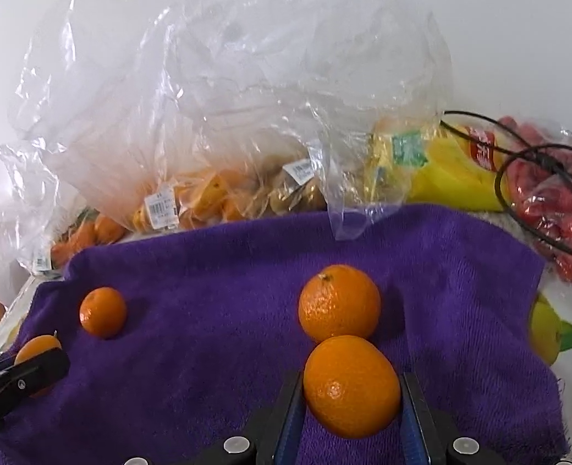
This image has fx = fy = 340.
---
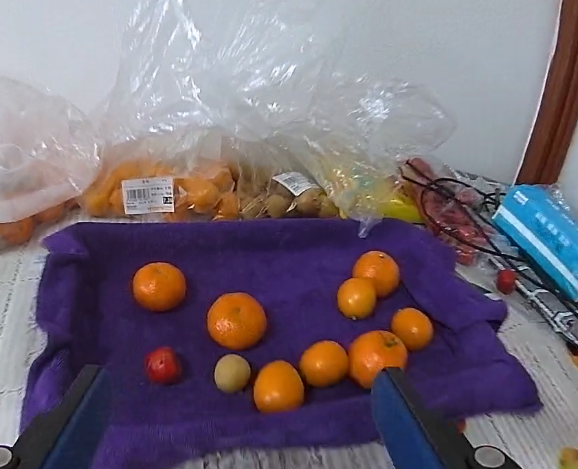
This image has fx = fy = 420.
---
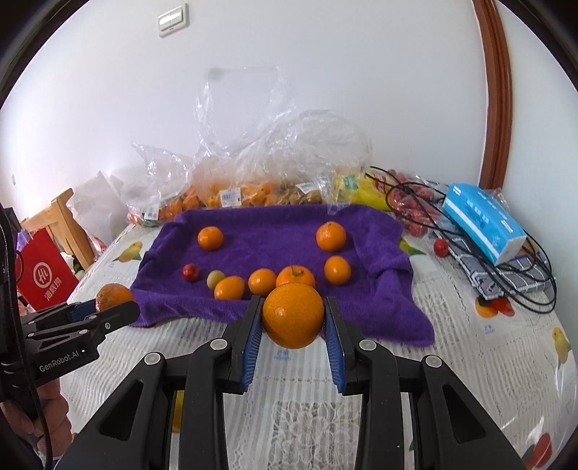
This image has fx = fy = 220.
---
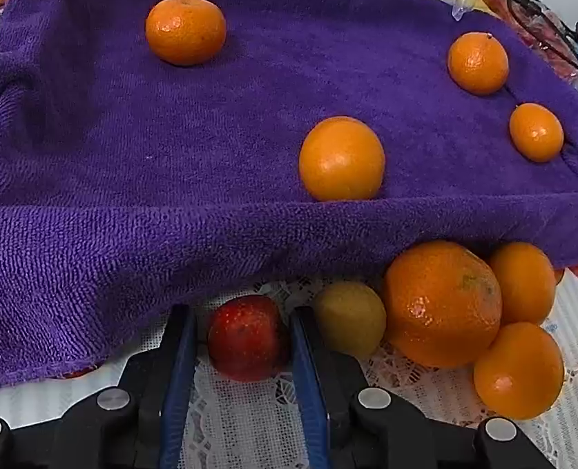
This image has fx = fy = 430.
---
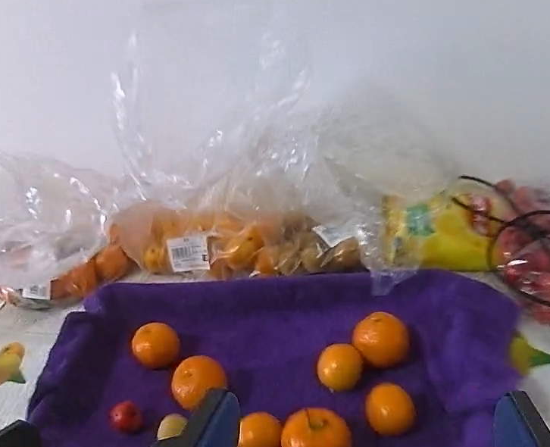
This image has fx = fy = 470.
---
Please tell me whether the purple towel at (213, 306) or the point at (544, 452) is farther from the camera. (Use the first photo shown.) The purple towel at (213, 306)
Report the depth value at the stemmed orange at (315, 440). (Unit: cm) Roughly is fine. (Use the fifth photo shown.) 25 cm
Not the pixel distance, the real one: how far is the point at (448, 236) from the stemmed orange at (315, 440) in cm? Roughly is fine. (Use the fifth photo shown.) 25 cm
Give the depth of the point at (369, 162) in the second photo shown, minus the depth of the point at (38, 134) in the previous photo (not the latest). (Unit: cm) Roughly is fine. 24 cm
